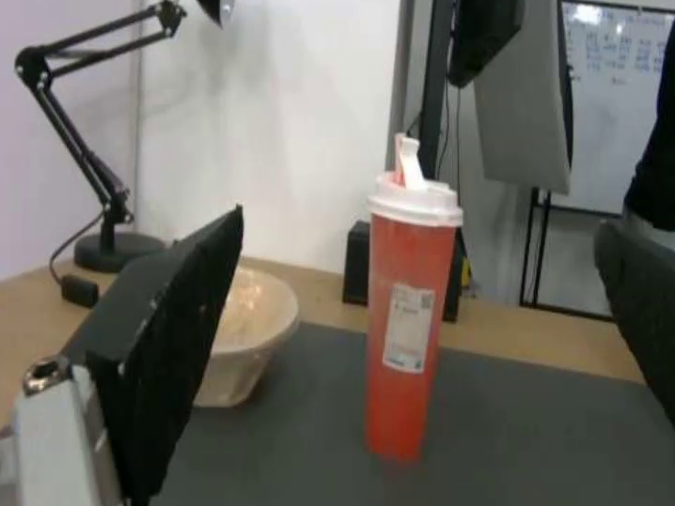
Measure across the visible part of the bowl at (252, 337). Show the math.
True span ≈ 15.8 cm
Edge pixels: (230, 405), (273, 276)
Apparent span = sqrt((273 - 230)^2 + (405 - 276)^2) = 136 px
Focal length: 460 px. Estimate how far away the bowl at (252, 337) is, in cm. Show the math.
Distance = focal length * true span / apparent span = 460 * 15.8 / 136 = 53.4 cm
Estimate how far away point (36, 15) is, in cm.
92.5
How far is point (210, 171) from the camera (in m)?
0.966
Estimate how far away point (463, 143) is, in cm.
303.7
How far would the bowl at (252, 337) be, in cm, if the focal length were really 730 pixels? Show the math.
Distance = focal length * true span / apparent span = 730 * 15.8 / 136 = 84.8 cm
